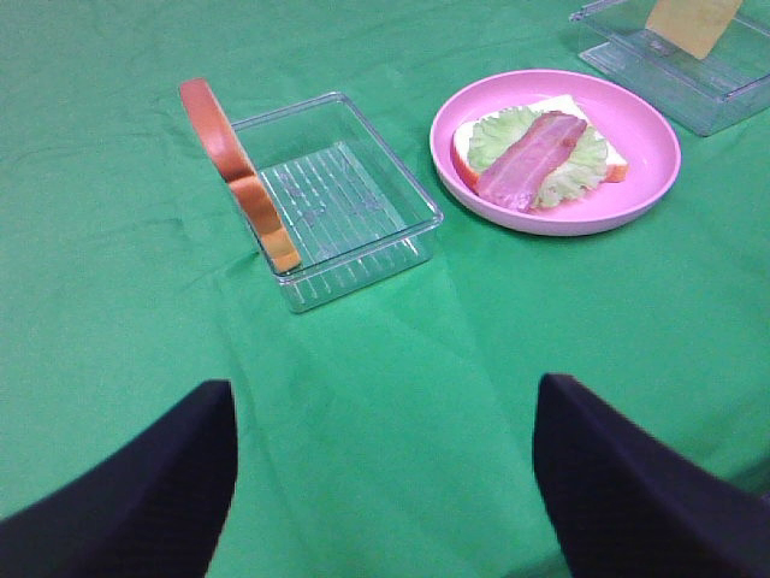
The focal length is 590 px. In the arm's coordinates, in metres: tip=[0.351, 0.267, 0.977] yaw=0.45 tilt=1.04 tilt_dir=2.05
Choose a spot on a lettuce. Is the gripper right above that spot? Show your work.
Lettuce: pixel (584, 171)
Spot straight below the gripper: below the picture
Offset right in the picture ≈ 0.163 m
Offset up in the picture ≈ 0.316 m
Picture right, in the arm's axes = (cos(yaw), sin(yaw)) = (cos(0.45), sin(0.45)) = (0.900, 0.435)
Picture up, in the arm's axes = (-sin(yaw), cos(yaw)) = (-0.435, 0.900)
Move = offset right * picture right + offset up * picture up = 0.163 * (0.900, 0.435) + 0.316 * (-0.435, 0.900) = (0.009, 0.355) m
New position = tip + move = (0.351, 0.267) + (0.009, 0.355) = (0.360, 0.622) m
Distance to move = sqrt(0.009^2 + 0.355^2) = 0.355 m
Lined up (within 0.02 m)? 0.355 >= 0.02, so no
